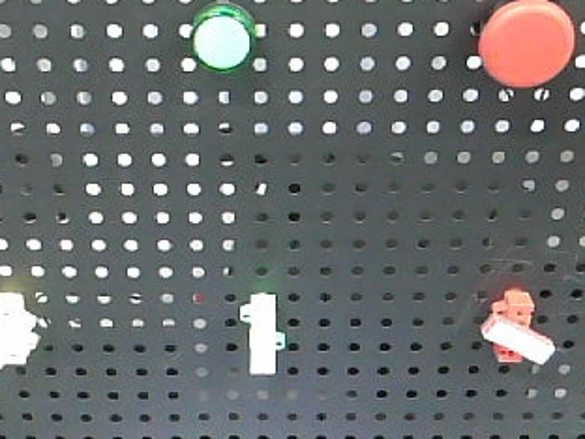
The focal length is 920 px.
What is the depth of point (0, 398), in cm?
49.7
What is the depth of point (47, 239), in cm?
44.8
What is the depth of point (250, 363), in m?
0.477
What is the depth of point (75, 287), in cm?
46.0
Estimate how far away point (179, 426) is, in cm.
50.4
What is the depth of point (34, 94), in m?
0.411
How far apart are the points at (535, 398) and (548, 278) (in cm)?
7.6
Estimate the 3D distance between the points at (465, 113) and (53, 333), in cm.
23.5
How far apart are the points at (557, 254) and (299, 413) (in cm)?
16.1
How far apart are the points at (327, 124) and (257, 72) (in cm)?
4.0
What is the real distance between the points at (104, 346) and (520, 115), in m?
0.239
